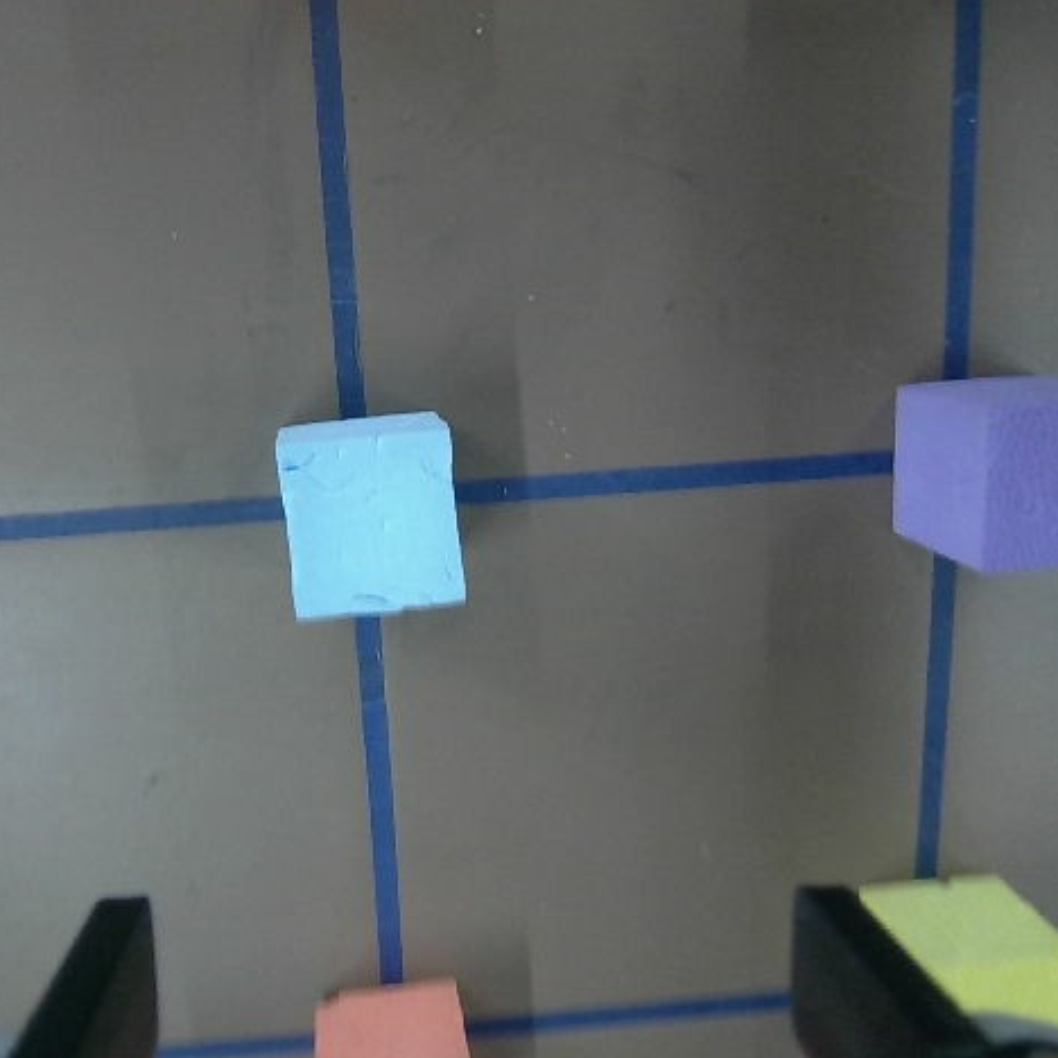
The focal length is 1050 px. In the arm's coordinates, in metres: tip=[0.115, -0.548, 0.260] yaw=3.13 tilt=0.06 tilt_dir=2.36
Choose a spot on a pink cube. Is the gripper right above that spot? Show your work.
Pink cube: at (401, 1032)
Spot straight below the gripper: (399, 613)
Error right in the image: about -0.001 m
Error up in the image: about -0.184 m
Image right, in the arm's axes = (cos(yaw), sin(yaw)) = (cos(3.13), sin(3.13)) = (-1.000, 0.012)
Image up, in the arm's axes = (-sin(yaw), cos(yaw)) = (-0.012, -1.000)
Move = error right * image right + error up * image up = -0.001 * (-1.000, 0.012) + (-0.184) * (-0.012, -1.000) = (0.003, 0.184) m
Goal = tip + move = (0.115, -0.548) + (0.003, 0.184) = (0.118, -0.364) m
Distance to move = sqrt(0.003^2 + 0.184^2) = 0.184 m
Lined up (within 0.02 m)? 0.184 >= 0.02, so no
